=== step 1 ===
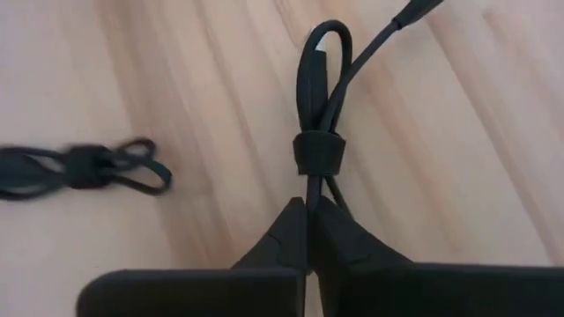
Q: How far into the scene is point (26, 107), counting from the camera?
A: 0.147 m from the camera.
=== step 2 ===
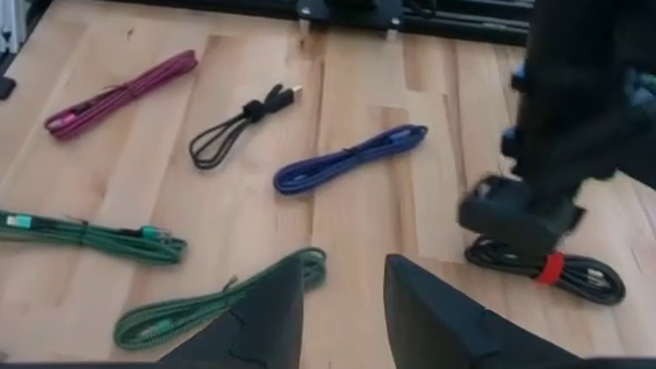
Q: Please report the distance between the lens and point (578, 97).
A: 0.251 m or so.
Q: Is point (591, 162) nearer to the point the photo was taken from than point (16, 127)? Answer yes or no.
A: Yes.
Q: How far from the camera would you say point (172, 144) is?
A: 0.410 m from the camera.
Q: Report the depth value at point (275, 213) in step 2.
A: The depth is 0.380 m.
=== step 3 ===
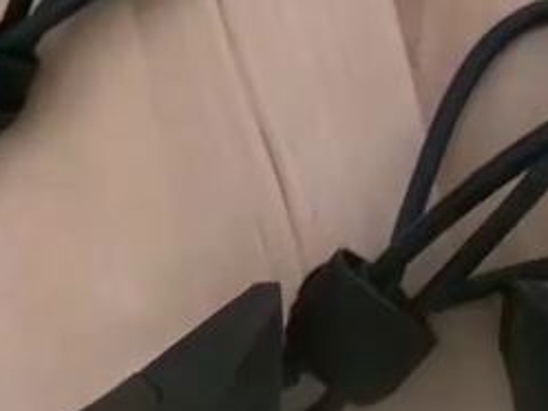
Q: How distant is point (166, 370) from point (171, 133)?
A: It's about 0.062 m.
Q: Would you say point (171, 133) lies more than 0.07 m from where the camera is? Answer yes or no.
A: Yes.
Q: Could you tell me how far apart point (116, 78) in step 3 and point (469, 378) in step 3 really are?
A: About 0.081 m apart.
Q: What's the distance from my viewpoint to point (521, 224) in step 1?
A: 0.116 m or so.
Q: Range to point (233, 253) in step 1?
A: 0.127 m from the camera.
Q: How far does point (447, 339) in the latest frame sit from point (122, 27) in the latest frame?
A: roughly 0.079 m
